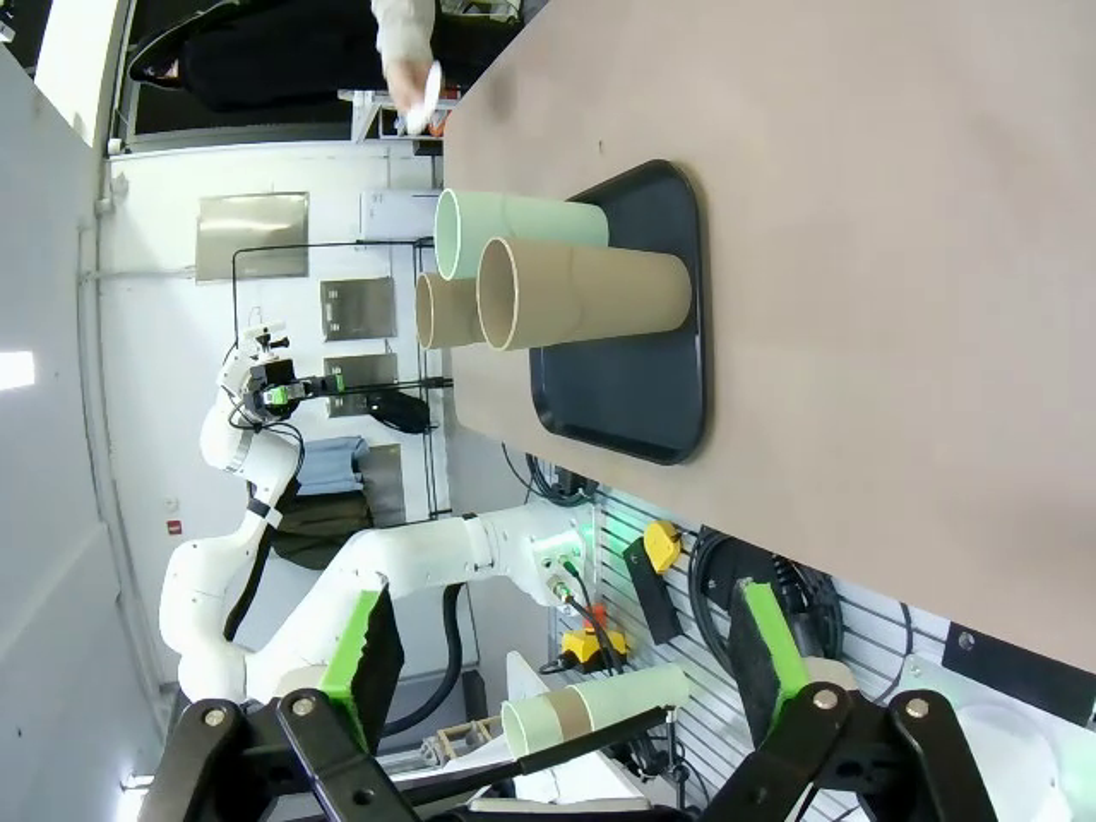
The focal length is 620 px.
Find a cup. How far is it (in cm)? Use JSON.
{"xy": [470, 218], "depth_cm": 52.2}
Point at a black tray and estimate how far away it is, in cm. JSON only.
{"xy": [625, 394], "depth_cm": 60.5}
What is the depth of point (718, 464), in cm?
48.6
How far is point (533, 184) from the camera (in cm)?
74.9
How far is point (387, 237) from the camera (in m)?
4.039
